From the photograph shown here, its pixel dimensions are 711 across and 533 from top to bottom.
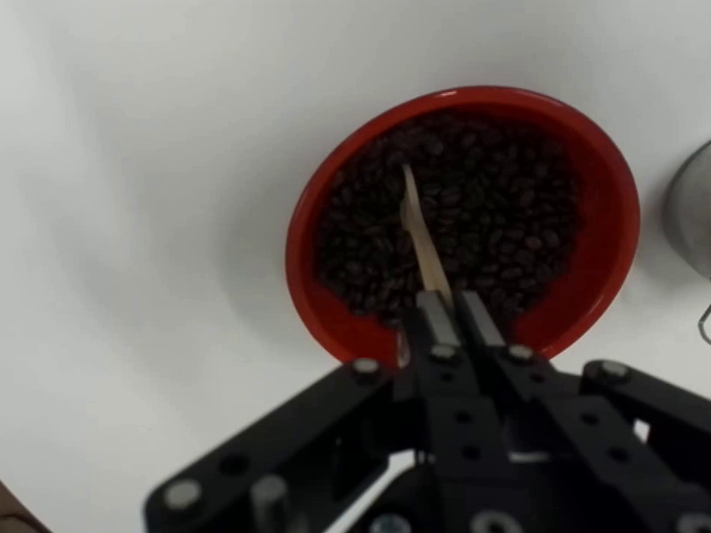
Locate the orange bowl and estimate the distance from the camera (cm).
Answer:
(606, 222), 25.8 cm

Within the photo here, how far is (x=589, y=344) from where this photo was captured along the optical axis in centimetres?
36.3

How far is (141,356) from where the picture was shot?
1.157 ft

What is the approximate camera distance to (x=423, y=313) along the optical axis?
0.518 ft

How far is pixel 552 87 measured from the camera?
27.2 cm

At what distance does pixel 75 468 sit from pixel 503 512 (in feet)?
1.380

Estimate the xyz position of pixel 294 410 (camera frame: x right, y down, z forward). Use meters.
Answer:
(-0.012, 0.028, 0.104)

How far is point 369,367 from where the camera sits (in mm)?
118

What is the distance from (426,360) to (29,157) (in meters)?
0.247

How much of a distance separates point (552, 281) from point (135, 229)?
0.751 ft

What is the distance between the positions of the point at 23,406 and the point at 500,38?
1.228 ft

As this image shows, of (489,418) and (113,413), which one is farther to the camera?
(113,413)

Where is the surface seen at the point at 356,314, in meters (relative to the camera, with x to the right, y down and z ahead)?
(0.000, 0.026, 0.295)

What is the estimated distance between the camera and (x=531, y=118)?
0.736ft

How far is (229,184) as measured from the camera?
11.46 inches

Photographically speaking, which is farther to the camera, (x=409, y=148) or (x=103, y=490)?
(x=103, y=490)

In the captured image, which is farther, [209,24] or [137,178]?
[137,178]

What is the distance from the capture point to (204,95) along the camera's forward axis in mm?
264

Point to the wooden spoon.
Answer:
(420,241)
